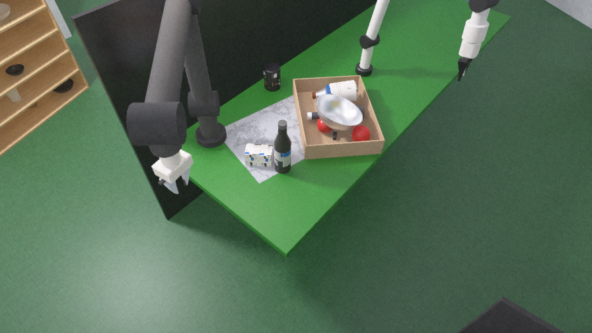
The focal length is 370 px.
the bowl @ (338, 112) range from camera: 4.9 ft.
closer one (the can @ (272, 76), the spot at pixel (434, 147)): The can @ (272, 76).
distance camera to the jar @ (343, 90): 4.9 ft.
the bottle @ (282, 149) depth value: 4.1 ft.
far object the spot at pixel (369, 119) vs the spot at pixel (488, 303): The spot at pixel (488, 303).
nearer item, the spot at pixel (212, 112) vs the spot at pixel (278, 80): The spot at pixel (212, 112).
d(the jar @ (343, 90), the bowl @ (338, 112)): 0.3 ft.
the spot at pixel (200, 144) depth (from camera): 4.7 ft.
